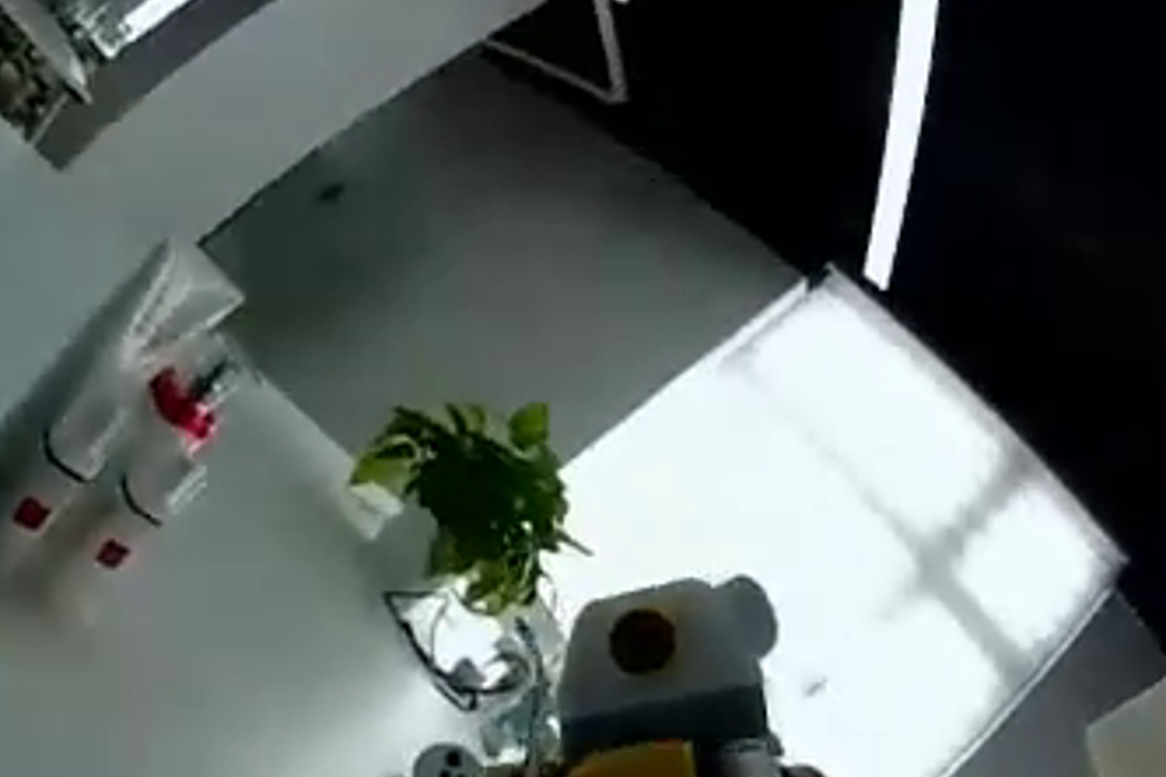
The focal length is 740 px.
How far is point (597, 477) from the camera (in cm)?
265.0
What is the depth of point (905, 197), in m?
1.934
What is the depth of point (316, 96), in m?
2.468
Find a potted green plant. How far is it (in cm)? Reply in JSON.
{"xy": [481, 474], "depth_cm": 115.8}
